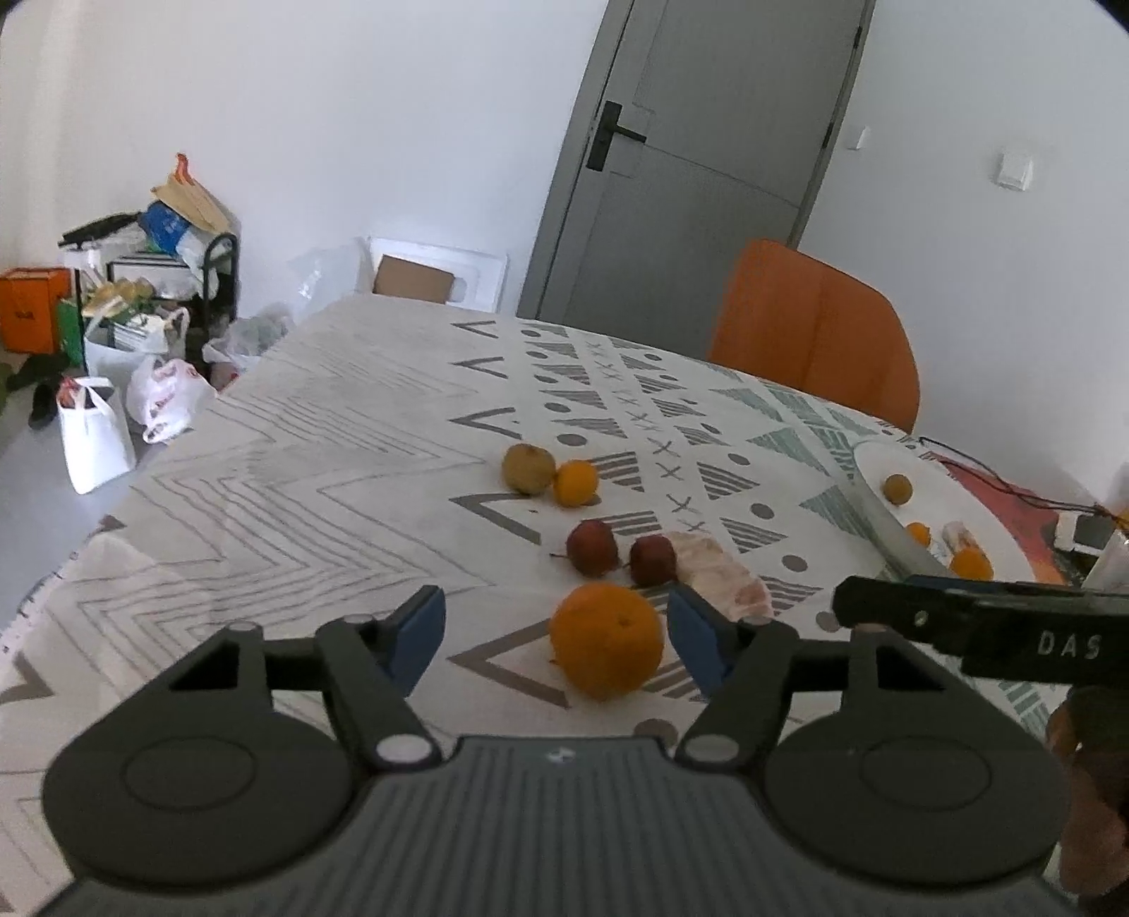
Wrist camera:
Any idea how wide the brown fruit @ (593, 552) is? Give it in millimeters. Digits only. 22
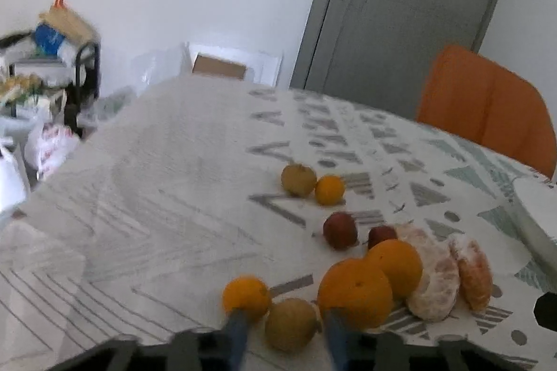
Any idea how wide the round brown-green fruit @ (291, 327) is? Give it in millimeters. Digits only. 25
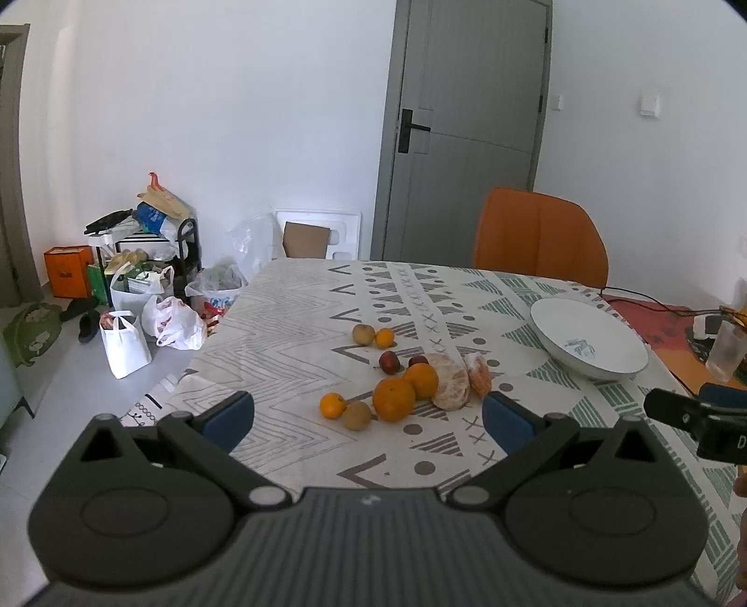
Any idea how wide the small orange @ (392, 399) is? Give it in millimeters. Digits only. 41
